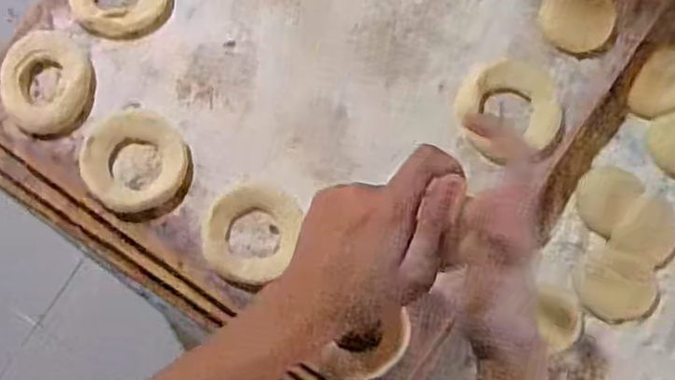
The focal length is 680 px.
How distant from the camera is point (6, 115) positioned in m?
0.530

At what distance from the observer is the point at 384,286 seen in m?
0.407

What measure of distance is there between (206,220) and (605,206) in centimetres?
34.1

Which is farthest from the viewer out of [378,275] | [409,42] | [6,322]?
[6,322]

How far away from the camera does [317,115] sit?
0.561m

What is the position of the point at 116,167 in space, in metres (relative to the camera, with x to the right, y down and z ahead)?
(-0.177, -0.019, 0.527)

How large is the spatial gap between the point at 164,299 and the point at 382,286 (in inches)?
8.76

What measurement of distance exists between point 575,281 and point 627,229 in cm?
6.3

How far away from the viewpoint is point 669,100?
63.9 cm

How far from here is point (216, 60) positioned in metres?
0.560

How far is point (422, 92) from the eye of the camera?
57.6cm

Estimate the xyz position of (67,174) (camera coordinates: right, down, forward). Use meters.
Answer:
(-0.221, -0.013, 0.536)

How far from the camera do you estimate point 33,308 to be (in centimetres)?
144.4

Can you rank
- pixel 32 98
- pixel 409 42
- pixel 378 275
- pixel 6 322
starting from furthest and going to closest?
1. pixel 6 322
2. pixel 409 42
3. pixel 32 98
4. pixel 378 275

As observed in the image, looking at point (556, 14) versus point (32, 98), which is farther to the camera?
point (556, 14)

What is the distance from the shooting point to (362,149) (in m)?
0.556

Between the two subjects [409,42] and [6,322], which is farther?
[6,322]

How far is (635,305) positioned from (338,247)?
0.322m

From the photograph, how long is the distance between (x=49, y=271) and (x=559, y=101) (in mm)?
1241

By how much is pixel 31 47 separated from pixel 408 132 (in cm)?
31.5

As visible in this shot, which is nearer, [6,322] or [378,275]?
[378,275]

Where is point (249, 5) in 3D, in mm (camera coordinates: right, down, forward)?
(-75, -154, 575)

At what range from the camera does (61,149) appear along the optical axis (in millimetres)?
532
